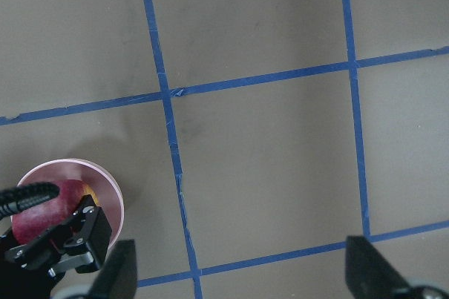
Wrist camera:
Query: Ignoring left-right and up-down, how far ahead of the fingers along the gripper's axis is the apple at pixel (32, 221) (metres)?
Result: 0.161 metres
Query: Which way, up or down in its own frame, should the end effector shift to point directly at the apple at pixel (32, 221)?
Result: Down
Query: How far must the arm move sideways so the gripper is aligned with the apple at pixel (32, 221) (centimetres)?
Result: Left: 18.6 centimetres
